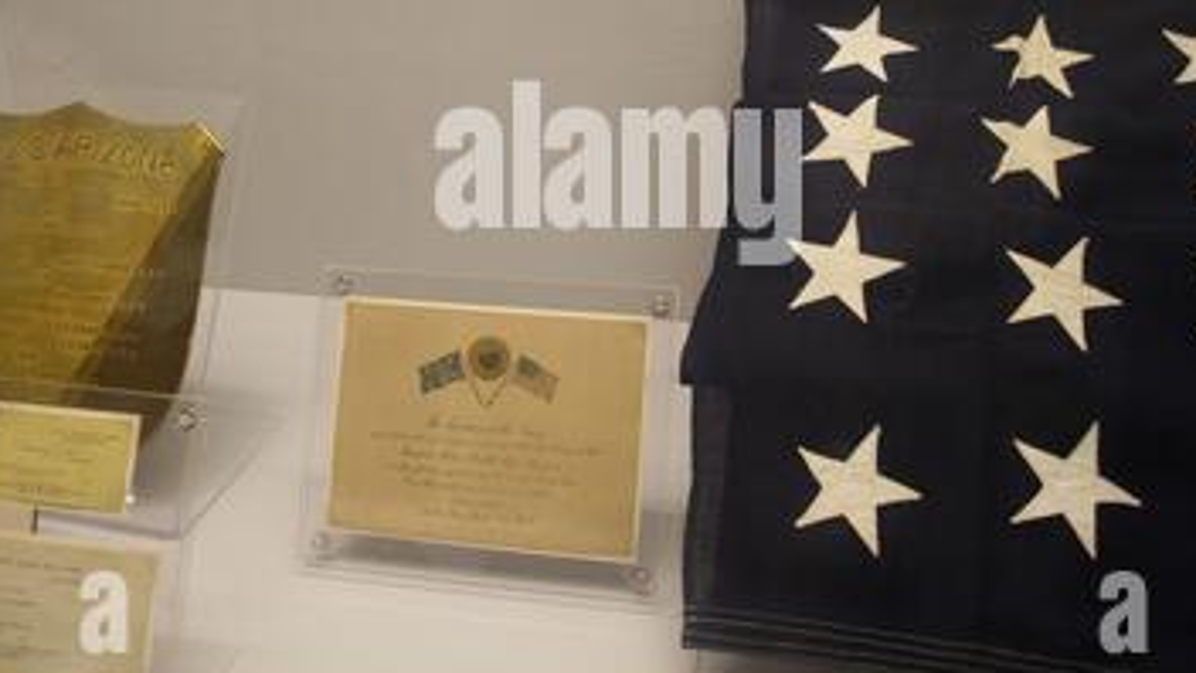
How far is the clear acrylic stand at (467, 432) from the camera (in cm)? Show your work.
Endpoints: (315, 427), (644, 427)
True size: about 23.5 cm
Size in the image = 644 - 315 = 329 px
Focal length: about 1100 px
Distance from the camera = focal length * true size / size in the image = 1100 * 23.5 / 329 = 78.6 cm
